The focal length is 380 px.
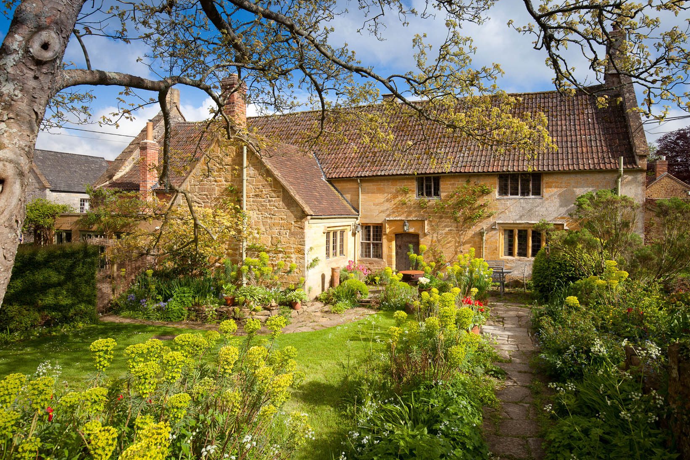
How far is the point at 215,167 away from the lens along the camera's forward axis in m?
13.9

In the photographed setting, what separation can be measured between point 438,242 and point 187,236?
10.8m

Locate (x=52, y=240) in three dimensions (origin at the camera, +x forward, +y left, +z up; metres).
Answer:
(17.06, 12.51, -0.42)

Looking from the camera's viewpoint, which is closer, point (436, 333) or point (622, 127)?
point (436, 333)

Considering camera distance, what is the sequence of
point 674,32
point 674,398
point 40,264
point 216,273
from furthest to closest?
point 216,273 > point 40,264 > point 674,32 > point 674,398

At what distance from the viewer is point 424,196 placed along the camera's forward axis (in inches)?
710

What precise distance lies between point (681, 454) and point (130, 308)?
561 inches

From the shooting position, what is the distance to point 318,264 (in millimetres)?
14159

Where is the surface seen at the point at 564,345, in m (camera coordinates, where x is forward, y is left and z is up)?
(6.81, -4.01, -2.10)

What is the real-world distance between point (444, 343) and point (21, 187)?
5.78 metres

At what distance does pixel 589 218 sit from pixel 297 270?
10.0 metres

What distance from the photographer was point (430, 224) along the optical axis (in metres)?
17.8

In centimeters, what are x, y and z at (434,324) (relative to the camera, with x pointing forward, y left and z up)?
(555, -132, -138)

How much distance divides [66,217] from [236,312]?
36.0 ft

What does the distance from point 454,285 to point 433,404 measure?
6606mm

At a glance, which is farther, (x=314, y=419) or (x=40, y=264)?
(x=40, y=264)

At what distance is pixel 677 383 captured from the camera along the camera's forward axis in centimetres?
372

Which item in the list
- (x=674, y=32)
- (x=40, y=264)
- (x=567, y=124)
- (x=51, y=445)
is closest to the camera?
(x=51, y=445)

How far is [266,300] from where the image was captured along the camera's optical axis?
12.5m

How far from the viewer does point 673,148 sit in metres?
32.5

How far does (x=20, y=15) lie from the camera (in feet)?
14.2

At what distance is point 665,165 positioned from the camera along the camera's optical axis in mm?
26809

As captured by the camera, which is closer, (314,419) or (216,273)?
(314,419)
